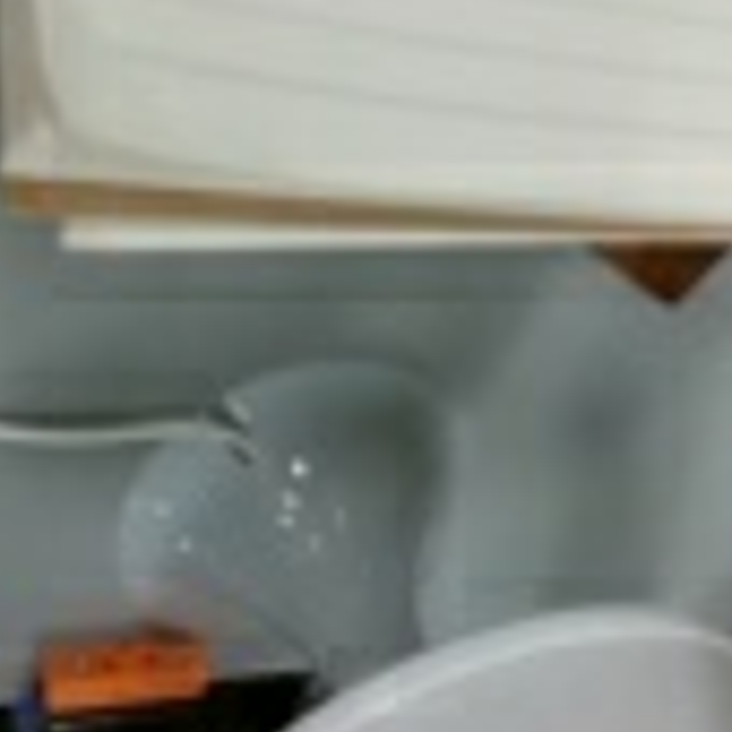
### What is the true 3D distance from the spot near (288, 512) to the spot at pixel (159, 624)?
7.3 cm.

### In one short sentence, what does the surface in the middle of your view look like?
It is a smooth, grey, slightly shiny surface.

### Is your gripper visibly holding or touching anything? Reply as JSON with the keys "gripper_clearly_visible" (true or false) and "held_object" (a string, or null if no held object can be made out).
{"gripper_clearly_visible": false, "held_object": null}

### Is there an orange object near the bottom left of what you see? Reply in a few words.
Yes, there is one.

